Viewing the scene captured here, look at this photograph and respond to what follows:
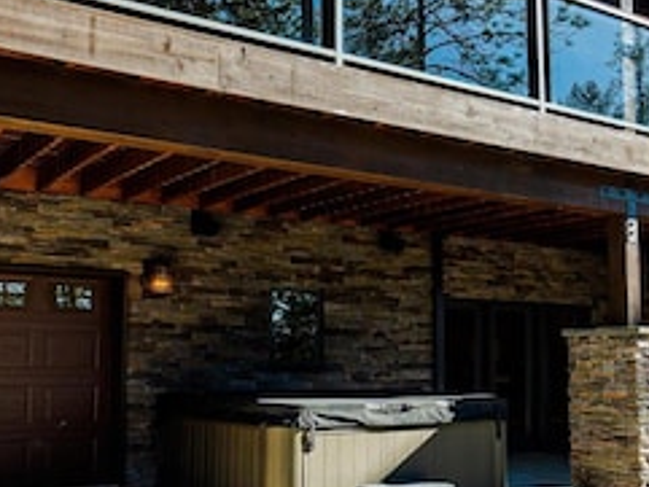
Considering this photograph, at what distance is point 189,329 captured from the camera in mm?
9356

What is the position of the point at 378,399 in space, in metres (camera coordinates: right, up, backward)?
(0.42, -1.21, -7.59)

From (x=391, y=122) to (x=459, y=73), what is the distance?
806 millimetres

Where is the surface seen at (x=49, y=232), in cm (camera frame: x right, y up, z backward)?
(-247, 10, -864)

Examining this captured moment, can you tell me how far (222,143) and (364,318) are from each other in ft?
16.5

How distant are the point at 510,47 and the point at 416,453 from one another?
3.22 m

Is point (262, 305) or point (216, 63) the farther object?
point (262, 305)

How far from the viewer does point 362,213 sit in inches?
387

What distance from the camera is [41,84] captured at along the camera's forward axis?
5225mm

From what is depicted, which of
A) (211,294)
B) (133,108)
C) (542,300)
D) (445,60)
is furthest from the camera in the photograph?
(542,300)

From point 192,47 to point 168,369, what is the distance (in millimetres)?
4346

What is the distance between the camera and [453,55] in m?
6.87

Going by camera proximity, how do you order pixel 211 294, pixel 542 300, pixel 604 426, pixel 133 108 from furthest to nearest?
pixel 542 300 → pixel 211 294 → pixel 604 426 → pixel 133 108

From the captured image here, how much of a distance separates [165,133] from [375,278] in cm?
538

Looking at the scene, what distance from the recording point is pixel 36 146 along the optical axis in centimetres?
682

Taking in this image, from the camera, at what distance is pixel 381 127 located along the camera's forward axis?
650cm

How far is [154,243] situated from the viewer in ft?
30.2

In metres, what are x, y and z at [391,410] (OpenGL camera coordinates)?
(0.51, -1.26, -7.42)

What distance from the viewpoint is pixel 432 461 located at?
304 inches

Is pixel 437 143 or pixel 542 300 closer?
pixel 437 143

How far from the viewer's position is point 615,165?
25.3 feet

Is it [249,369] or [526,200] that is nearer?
[526,200]

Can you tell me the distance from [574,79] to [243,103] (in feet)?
9.71
